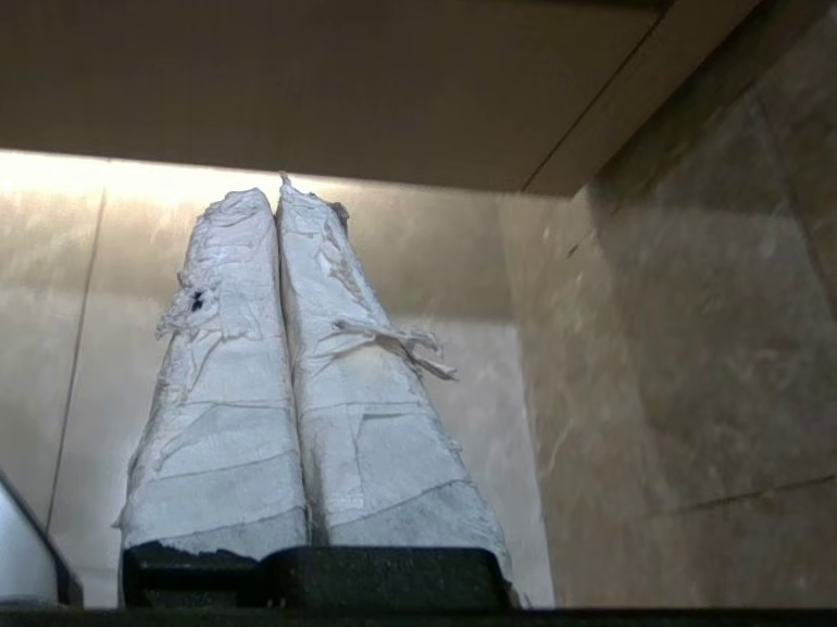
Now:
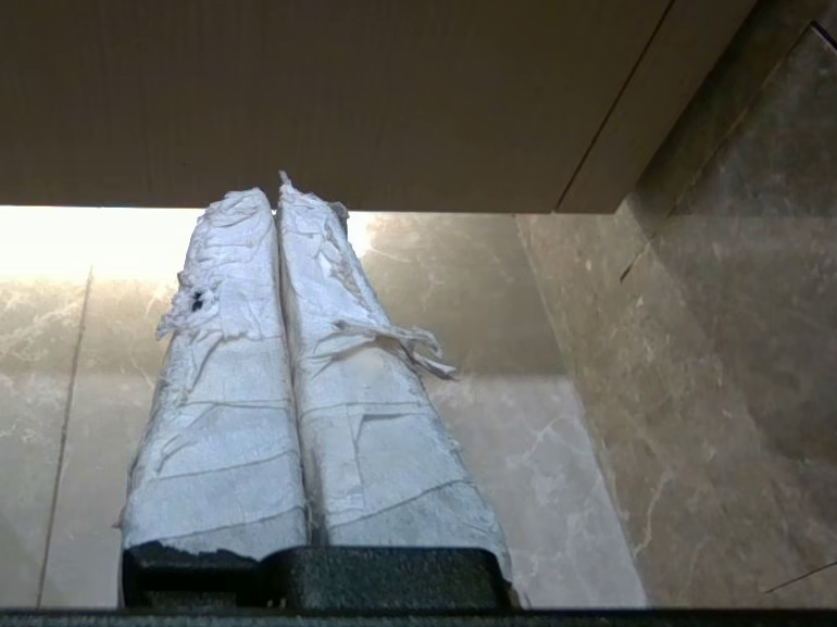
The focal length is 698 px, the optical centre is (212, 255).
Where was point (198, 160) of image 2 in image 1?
[206, 133]
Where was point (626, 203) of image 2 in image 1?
[583, 191]
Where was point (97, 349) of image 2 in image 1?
[107, 270]
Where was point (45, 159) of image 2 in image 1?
[70, 123]
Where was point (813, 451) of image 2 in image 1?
[673, 430]
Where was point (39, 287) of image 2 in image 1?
[57, 208]
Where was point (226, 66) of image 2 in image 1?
[236, 67]
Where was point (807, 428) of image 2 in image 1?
[673, 413]
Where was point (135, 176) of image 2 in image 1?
[149, 142]
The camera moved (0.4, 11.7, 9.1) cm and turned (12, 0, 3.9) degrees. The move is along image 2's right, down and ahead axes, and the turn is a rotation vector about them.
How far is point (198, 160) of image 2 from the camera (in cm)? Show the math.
Same point in image 1: (206, 133)
Lens distortion: small
With the camera's turn undone = (206, 133) rotated by (-12, 0, -3.9) degrees = (203, 281)
Parallax in y = 281 - 160 = 121 px
Pixels from centre = 281 - 255 = 26 px
Depth = (focal length * move down - pixels from centre * move ahead) / parallax = (698 * 11.7 - 26 * 9.1) / 121 = (8166.6 - 236.6) / 121 = 7930 / 121 = 65.5 cm
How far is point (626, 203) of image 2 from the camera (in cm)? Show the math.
Same point in image 1: (583, 191)
Lens distortion: small
With the camera's turn undone = (583, 191) rotated by (-12, 0, -3.9) degrees = (582, 312)
Parallax in y = 312 - 203 = 109 px
Pixels from centre = 312 - 255 = 57 px
Depth = (focal length * move down - pixels from centre * move ahead) / parallax = (698 * 11.7 - 57 * 9.1) / 109 = (8166.6 - 518.7) / 109 = 7647.9 / 109 = 70.2 cm
